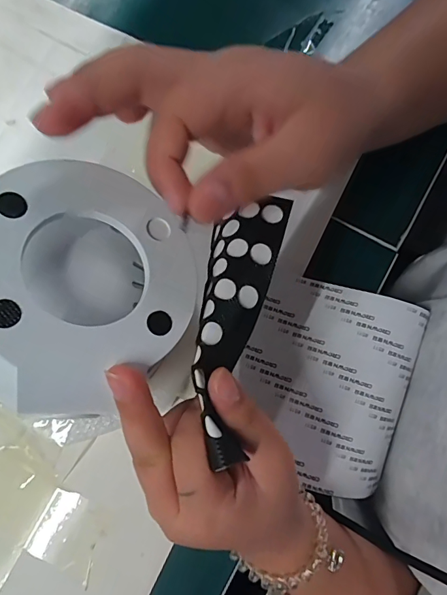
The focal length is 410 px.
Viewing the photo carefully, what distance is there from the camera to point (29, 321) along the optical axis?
155 millimetres

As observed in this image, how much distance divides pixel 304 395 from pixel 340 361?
0.03 metres

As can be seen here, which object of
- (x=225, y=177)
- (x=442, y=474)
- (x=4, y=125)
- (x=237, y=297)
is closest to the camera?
(x=225, y=177)

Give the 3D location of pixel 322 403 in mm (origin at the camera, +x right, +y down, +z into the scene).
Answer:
(66, 71, 268)

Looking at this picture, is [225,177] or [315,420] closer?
[225,177]

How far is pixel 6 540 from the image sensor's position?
257mm

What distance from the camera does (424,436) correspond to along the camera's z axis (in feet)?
0.82

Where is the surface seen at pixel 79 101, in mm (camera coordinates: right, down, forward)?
(-51, -68, 155)

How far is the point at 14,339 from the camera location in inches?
5.94

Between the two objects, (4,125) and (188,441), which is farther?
(4,125)

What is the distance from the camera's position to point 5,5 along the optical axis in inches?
13.94

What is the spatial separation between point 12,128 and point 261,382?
0.27m

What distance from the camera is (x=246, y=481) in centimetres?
18.0

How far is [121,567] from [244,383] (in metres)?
0.14

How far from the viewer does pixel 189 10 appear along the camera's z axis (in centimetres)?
36.0

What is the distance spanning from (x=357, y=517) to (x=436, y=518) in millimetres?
89

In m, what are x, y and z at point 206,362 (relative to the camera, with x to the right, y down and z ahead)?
(-0.007, 0.030, 0.184)

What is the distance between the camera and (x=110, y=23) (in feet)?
1.17

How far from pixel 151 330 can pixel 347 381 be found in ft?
0.50

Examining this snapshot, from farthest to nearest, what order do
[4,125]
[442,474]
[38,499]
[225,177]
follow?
1. [4,125]
2. [38,499]
3. [442,474]
4. [225,177]

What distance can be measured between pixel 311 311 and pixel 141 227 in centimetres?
14.6

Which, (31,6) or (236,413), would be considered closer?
(236,413)

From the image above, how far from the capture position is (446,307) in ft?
0.90
